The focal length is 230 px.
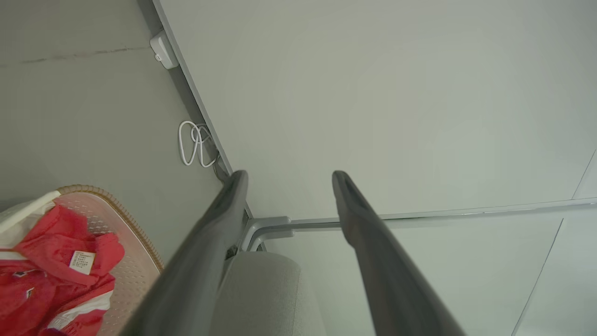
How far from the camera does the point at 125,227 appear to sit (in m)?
0.37

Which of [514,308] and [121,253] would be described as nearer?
[121,253]

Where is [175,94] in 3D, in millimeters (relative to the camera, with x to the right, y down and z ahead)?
(-400, -217, 734)

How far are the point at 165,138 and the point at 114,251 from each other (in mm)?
418

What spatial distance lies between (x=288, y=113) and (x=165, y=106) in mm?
375

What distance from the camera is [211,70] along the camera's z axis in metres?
0.68

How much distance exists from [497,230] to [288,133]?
0.86 meters

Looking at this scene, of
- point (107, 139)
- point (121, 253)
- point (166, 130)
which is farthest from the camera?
point (166, 130)

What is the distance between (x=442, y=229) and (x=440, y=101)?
0.51 metres

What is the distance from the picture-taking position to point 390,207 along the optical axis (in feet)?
2.82

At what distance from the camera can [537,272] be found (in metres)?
0.90

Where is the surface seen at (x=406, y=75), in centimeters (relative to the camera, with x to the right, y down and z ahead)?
(29.5, -23.2, 61.4)

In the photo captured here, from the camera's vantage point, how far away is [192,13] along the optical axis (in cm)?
60.3

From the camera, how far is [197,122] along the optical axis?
32.35 inches

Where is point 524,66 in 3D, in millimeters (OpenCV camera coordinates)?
(582, -244, 558)

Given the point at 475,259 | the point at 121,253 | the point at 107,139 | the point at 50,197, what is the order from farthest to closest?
1. the point at 475,259
2. the point at 107,139
3. the point at 121,253
4. the point at 50,197

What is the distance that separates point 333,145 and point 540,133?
60.7 centimetres

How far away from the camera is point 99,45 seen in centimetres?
49.9

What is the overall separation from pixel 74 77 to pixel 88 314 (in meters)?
0.45

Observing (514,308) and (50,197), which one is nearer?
(50,197)

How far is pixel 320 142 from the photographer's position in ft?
2.47

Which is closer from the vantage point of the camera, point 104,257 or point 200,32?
point 104,257

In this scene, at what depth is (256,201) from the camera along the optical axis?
0.94m
